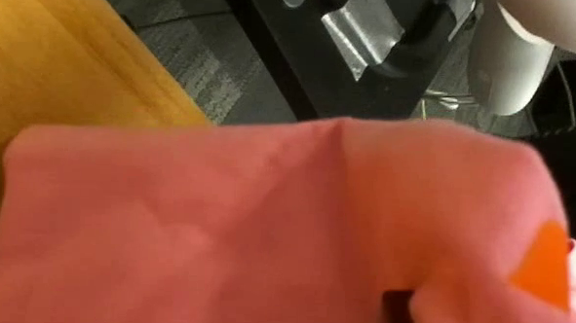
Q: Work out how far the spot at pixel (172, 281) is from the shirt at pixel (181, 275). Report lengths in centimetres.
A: Straight line: 0.3 centimetres.
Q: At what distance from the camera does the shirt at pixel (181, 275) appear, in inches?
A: 7.7 inches from the camera.
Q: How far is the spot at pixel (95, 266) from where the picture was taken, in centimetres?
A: Roughly 19.7 centimetres from the viewpoint.
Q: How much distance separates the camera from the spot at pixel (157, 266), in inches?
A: Roughly 7.7 inches.
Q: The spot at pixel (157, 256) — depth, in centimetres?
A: Around 19.7 centimetres.
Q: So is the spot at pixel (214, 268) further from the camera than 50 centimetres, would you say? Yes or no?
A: no
